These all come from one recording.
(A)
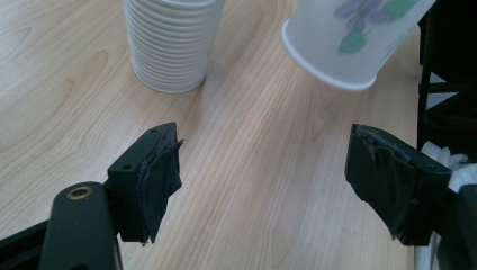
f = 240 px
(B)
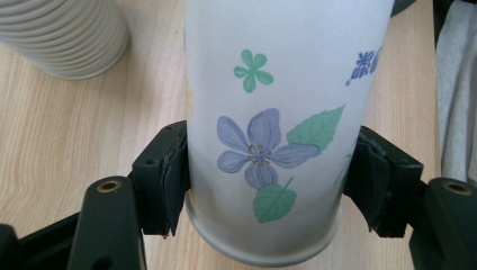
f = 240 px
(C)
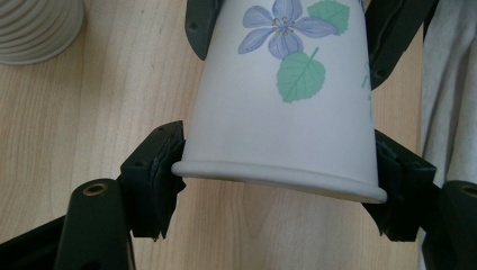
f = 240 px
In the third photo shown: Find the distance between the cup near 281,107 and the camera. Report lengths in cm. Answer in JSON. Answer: {"answer_cm": 5.0}
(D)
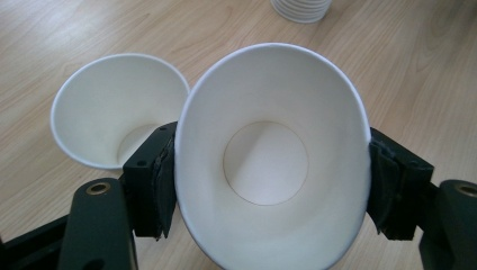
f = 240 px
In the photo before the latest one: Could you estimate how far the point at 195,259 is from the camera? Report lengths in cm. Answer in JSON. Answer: {"answer_cm": 15.0}
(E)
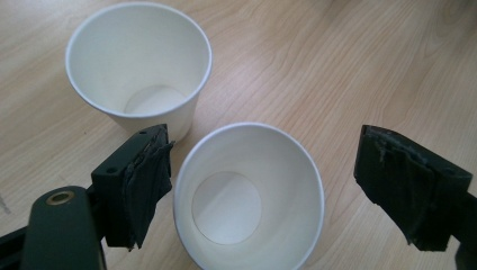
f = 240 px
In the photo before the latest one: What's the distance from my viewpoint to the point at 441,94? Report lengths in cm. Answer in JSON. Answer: {"answer_cm": 27.1}
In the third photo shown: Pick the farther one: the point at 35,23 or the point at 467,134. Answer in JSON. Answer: {"answer": "point at 467,134"}
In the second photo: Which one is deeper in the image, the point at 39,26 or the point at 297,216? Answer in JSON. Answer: {"answer": "point at 39,26"}
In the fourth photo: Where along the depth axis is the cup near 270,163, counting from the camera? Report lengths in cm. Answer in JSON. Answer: {"answer_cm": 13.9}
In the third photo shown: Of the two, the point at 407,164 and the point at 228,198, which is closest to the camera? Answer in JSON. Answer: {"answer": "point at 407,164"}
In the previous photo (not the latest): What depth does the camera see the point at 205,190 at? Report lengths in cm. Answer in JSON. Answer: {"answer_cm": 10.1}
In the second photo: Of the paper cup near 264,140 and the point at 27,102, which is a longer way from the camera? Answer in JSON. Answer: {"answer": "point at 27,102"}
